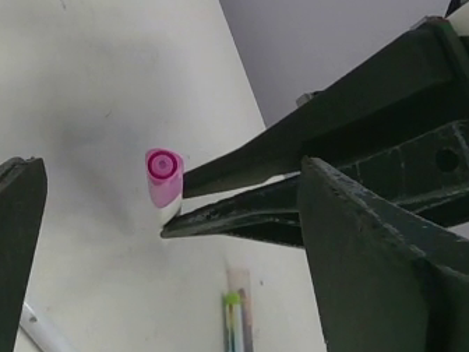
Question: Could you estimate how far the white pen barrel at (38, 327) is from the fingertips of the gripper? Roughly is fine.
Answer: ~0.10 m

